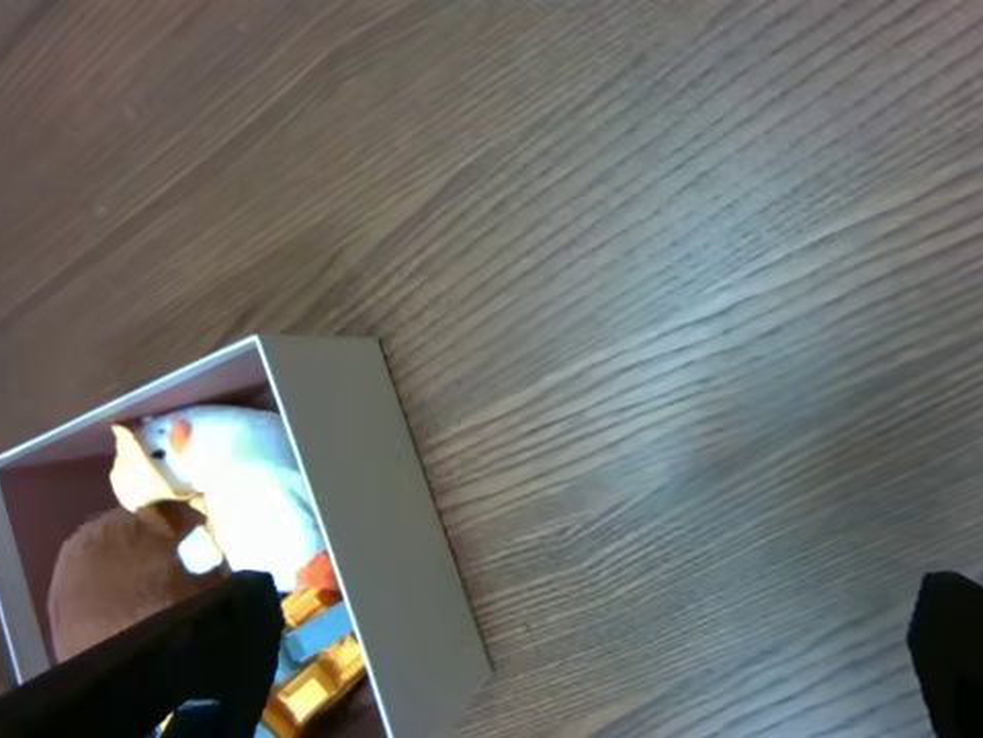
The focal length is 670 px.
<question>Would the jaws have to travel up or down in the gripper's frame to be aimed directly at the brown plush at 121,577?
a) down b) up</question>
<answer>a</answer>
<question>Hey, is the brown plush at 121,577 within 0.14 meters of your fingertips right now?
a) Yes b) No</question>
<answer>b</answer>
